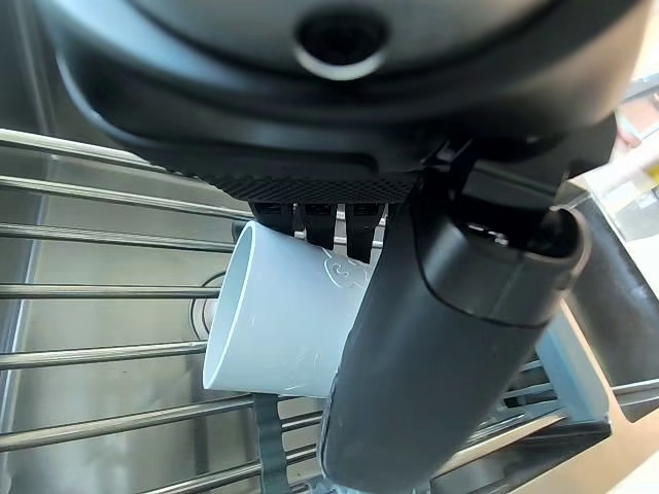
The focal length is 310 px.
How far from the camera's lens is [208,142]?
5.4cm

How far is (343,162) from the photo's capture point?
58mm

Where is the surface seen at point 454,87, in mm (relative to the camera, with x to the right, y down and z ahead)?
(17, -26, 47)

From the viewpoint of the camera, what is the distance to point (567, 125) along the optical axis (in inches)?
1.98

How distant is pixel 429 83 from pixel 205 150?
39 millimetres

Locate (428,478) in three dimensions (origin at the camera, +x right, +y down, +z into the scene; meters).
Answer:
(0.023, 0.059, 0.085)

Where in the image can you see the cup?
(272, 323)

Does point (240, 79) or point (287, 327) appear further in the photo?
point (287, 327)

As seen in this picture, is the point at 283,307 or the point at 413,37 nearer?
the point at 413,37

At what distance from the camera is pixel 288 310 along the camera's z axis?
104 mm

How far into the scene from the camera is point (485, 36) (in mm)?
43

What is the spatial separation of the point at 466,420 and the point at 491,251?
0.137ft

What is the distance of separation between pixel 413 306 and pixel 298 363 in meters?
0.061

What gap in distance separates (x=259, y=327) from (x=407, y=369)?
0.053 m

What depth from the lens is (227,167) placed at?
0.061 metres

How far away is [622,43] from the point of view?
4.1 cm

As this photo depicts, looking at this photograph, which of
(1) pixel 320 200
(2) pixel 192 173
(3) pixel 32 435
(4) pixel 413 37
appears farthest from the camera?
(3) pixel 32 435

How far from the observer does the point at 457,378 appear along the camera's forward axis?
0.215 feet
